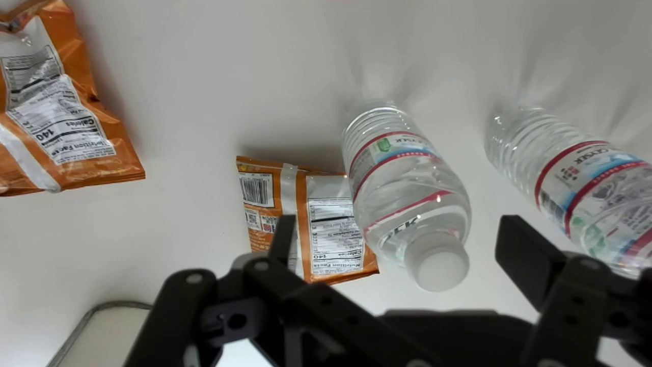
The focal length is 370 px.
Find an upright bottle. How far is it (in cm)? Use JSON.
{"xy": [407, 175], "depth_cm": 20.2}
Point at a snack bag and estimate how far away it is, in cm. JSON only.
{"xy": [333, 230], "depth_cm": 35.3}
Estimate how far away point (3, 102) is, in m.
0.282
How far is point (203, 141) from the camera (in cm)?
34.3
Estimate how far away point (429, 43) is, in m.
0.311
